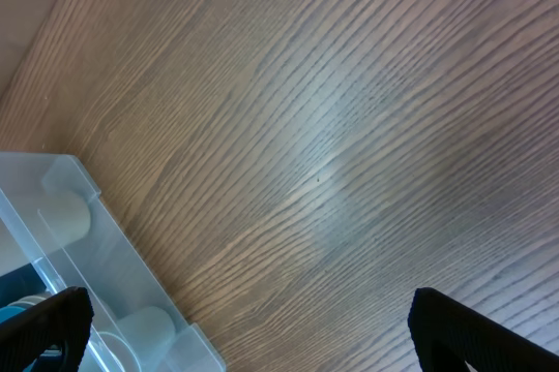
jaw tips to the container @ (12, 212) forward along the tool axis: 19 cm
left/right shift for the container @ (12, 212): 21 cm left
